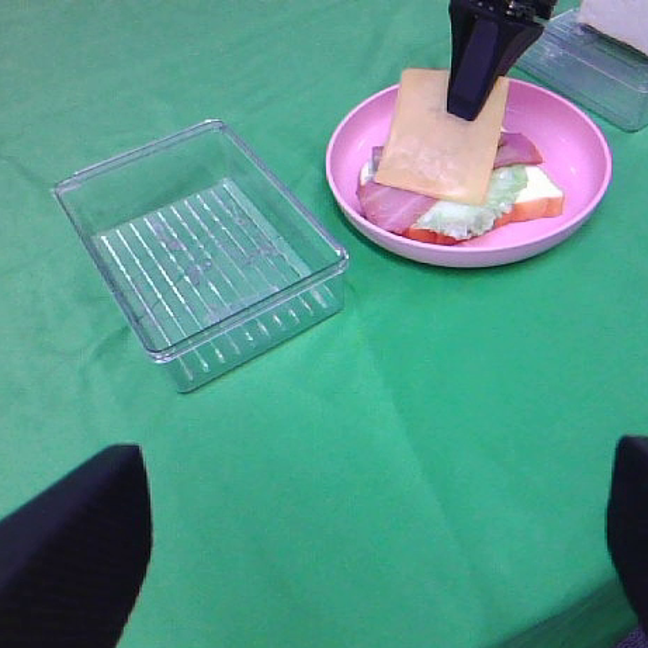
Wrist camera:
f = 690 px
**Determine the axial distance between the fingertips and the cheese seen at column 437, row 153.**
~393 mm

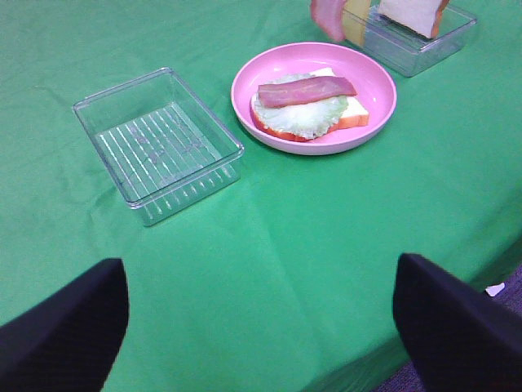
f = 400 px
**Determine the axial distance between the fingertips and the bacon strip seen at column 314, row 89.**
~420 mm

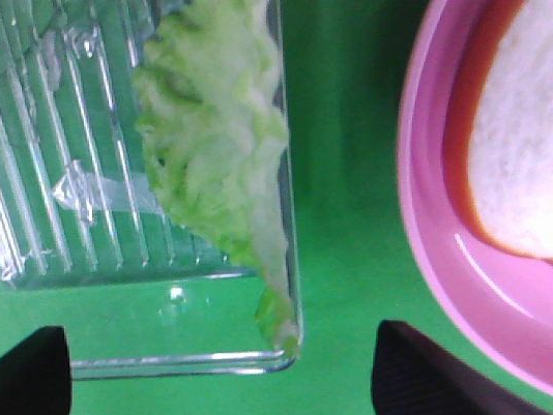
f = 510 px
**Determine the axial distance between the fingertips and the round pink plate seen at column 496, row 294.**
~56 mm

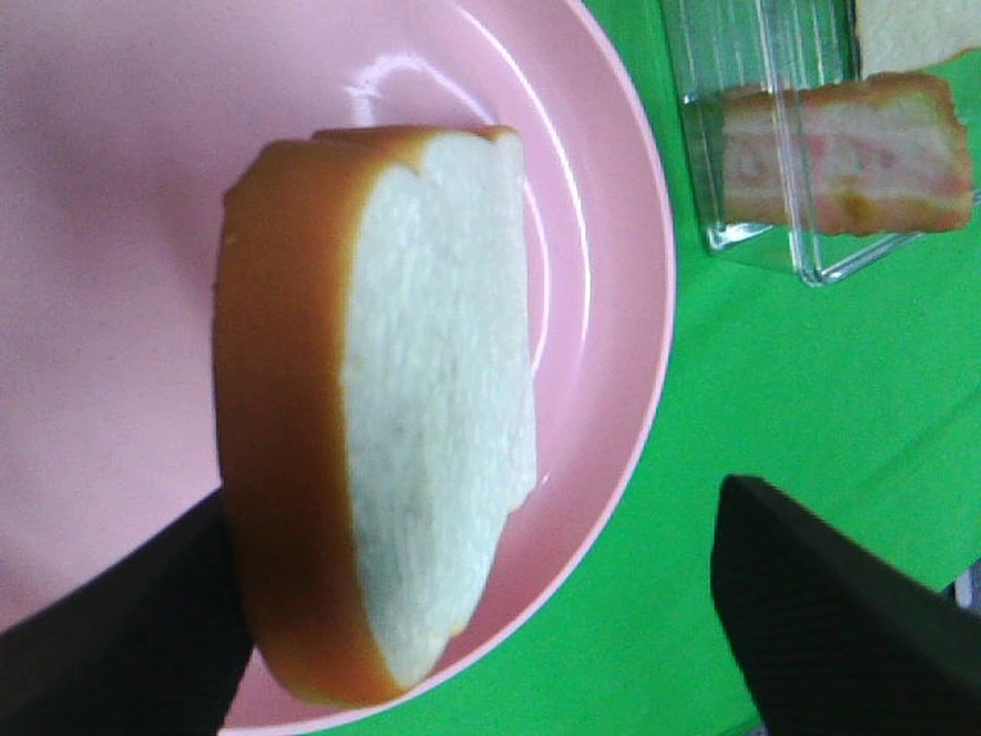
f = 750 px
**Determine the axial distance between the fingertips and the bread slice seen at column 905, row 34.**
~208 mm

